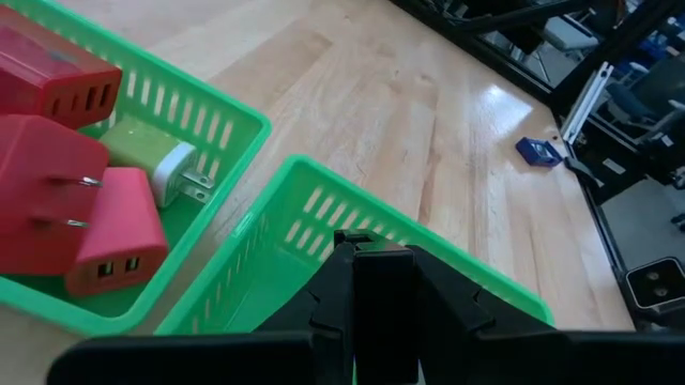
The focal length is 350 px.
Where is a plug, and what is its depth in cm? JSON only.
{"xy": [124, 247], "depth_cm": 12.4}
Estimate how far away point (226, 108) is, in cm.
16.4
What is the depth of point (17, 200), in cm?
9.8
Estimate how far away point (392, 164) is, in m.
0.294
